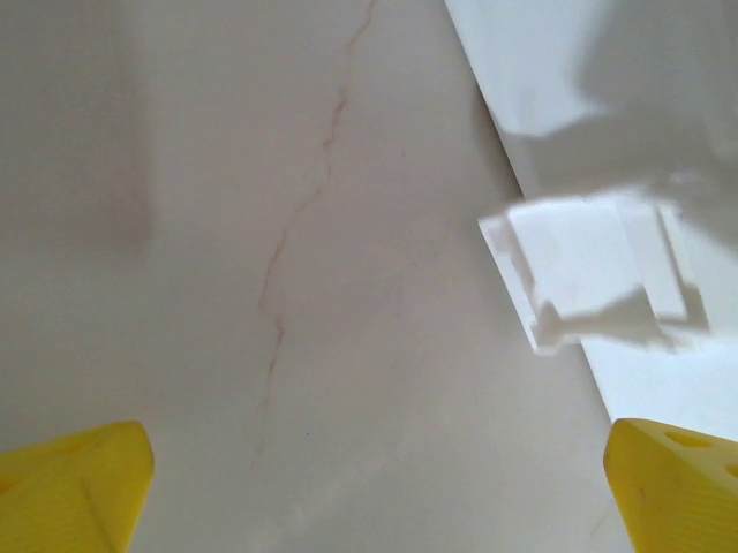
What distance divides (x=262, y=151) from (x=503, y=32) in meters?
0.07

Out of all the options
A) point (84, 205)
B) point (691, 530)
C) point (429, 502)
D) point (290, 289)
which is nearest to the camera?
point (691, 530)

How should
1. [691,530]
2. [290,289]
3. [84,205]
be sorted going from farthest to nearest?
[290,289] > [84,205] > [691,530]

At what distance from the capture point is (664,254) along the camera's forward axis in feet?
0.35

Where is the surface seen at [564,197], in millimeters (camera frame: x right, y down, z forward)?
(52, -21, 121)

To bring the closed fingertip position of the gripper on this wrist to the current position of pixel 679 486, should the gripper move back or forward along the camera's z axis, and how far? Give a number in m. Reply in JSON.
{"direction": "back", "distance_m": 0.021}

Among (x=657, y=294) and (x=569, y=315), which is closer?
(x=657, y=294)

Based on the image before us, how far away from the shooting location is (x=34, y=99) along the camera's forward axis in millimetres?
94

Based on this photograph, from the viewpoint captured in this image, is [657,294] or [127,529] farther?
[657,294]

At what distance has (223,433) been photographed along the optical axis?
113 mm

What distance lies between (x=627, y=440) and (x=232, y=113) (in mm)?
113

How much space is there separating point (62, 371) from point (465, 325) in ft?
0.35

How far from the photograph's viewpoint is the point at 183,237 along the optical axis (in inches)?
4.24

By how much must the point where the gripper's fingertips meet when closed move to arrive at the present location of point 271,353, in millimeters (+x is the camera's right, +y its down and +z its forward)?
(-27, -15, 24)

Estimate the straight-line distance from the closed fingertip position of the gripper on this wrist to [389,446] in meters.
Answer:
0.04

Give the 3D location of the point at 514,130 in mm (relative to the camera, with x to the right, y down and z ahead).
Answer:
(43, -43, 134)

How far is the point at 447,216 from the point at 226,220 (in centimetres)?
6.6

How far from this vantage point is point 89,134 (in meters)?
0.10

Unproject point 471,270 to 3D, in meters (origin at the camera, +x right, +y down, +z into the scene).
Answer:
(0.032, -0.002, 0.144)

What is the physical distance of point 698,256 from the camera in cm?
10.0

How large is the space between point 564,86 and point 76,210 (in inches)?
4.62

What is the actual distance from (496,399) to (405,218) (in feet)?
0.22

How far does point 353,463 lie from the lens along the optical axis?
12.9cm

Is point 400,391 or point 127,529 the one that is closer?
point 127,529

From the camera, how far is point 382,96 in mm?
128

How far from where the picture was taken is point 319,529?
12.5cm

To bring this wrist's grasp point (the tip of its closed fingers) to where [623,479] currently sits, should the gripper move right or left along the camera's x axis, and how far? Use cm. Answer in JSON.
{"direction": "right", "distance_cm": 4.8}
